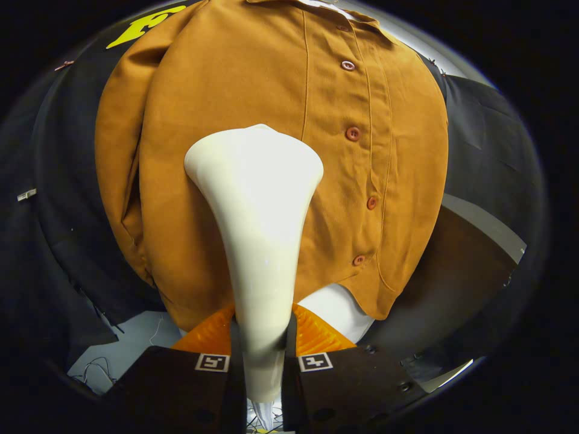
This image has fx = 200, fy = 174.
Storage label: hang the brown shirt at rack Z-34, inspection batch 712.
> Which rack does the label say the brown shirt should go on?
The brown shirt should go on rack Z-34.
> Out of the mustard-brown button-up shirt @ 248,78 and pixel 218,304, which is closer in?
the mustard-brown button-up shirt @ 248,78
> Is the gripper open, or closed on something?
Closed on a white object
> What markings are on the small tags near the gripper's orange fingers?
They have black and white square marker patterns.
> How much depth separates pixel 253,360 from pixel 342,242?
0.108 metres
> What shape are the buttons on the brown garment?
Round
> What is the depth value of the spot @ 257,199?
0.106 metres
